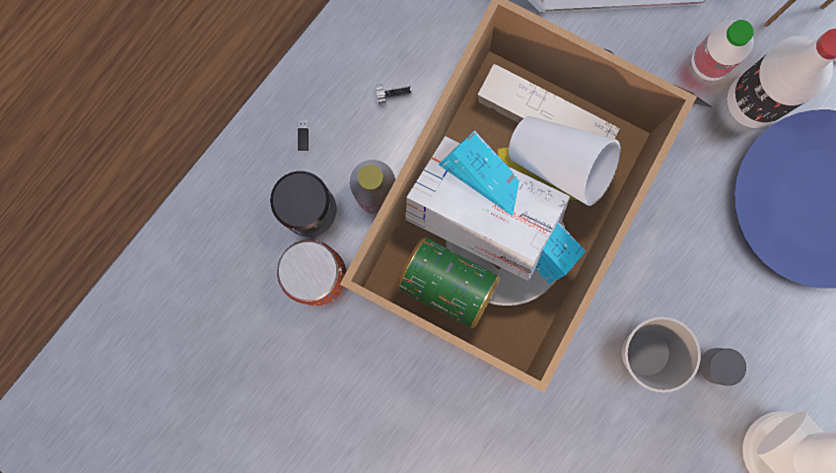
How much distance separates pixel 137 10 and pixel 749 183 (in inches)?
49.75

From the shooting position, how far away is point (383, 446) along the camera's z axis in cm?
147.6

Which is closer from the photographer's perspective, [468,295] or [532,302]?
[468,295]

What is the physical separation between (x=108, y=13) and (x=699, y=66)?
1.216 m

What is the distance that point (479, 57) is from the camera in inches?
55.98

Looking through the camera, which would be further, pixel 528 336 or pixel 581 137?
pixel 528 336

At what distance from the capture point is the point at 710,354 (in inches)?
56.90

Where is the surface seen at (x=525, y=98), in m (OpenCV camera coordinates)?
(0.136, -0.174, 1.414)

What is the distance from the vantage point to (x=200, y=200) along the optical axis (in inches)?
59.37

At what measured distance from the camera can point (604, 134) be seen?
1.408 meters

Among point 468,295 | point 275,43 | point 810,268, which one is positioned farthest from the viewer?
point 275,43

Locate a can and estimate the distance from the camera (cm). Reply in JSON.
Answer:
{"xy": [448, 282], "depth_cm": 136.4}

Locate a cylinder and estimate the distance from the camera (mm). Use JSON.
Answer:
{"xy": [723, 367], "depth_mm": 1426}

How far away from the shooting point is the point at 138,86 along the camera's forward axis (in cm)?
217.5

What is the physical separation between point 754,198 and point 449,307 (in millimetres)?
443

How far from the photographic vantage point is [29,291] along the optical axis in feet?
7.032

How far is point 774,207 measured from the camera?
1492mm

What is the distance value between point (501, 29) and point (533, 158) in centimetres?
17.8

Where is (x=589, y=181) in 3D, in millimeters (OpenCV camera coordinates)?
(206, -66, 1359)
